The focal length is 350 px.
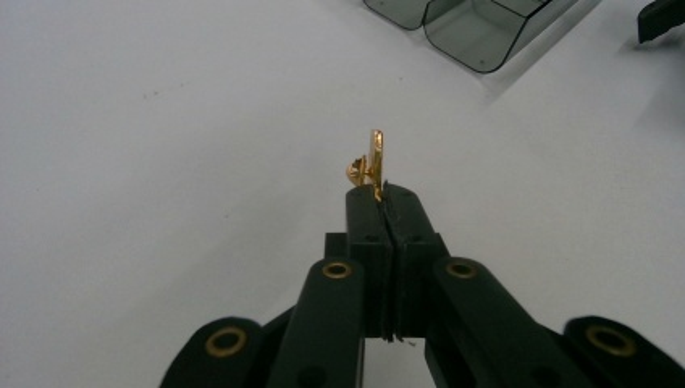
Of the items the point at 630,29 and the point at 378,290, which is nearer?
the point at 378,290

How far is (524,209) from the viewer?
17.6cm

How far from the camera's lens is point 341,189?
0.174 metres

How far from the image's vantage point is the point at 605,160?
0.198 metres

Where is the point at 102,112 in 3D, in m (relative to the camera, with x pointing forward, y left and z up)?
(0.189, 0.130, 0.044)

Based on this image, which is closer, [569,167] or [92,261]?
[92,261]

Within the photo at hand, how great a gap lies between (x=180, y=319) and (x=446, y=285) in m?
0.113

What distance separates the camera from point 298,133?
191 mm

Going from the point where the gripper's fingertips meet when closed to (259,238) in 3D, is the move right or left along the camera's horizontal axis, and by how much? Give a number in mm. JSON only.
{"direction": "left", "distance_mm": 47}

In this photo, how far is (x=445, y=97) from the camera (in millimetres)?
215

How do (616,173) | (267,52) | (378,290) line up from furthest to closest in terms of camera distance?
(267,52)
(616,173)
(378,290)

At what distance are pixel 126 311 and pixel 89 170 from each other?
0.076 metres

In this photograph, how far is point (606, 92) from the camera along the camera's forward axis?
23.0cm

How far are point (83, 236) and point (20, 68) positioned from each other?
12.6 cm

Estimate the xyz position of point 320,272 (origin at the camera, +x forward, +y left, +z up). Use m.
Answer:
(0.071, 0.004, -0.016)

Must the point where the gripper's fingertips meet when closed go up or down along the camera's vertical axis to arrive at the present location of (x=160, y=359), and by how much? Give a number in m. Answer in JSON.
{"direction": "down", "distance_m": 0.054}

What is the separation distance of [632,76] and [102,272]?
1.099 ft

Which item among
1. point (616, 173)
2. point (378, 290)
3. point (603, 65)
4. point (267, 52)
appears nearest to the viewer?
point (378, 290)

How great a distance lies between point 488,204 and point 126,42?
0.237 meters

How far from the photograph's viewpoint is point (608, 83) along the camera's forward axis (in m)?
0.235

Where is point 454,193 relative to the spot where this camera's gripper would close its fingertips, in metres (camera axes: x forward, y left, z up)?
(0.065, -0.047, 0.008)

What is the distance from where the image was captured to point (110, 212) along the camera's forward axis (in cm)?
15.8

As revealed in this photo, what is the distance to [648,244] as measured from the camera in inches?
6.71

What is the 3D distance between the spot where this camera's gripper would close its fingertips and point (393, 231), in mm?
30

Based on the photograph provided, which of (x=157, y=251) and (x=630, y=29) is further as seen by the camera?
(x=630, y=29)

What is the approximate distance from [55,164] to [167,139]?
52 mm

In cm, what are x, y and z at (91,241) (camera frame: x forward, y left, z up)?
(15.1, 10.9, -2.0)
